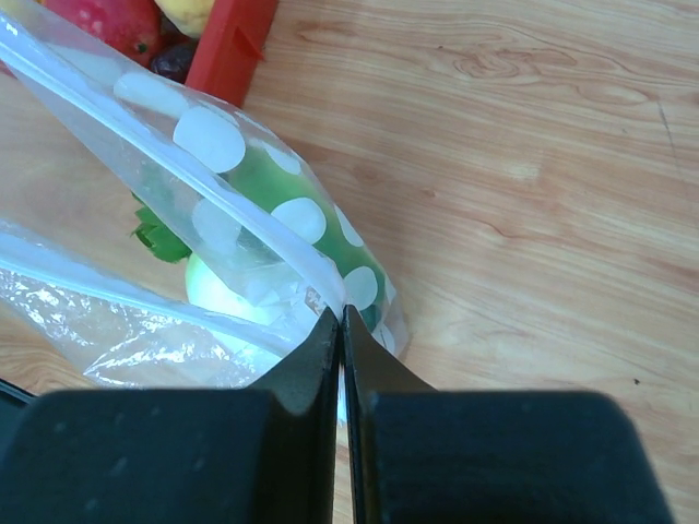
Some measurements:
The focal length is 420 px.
Between the point at x=393, y=111 and the point at x=676, y=167, how far is it? Give it in m. Roughly is fine.
I'd say 0.19 meters.
distance camera the point at x=338, y=356
Give it in m. Roughly is fine.
0.10 meters from the camera.
0.6 meters: is the point at x=547, y=349 farther than that from the camera? Write 1 for yes and 0 for no.
0
Answer this for the image: the point at x=665, y=346 closer to the camera than the point at x=347, y=368? Write 1 for yes and 0 for no.
0
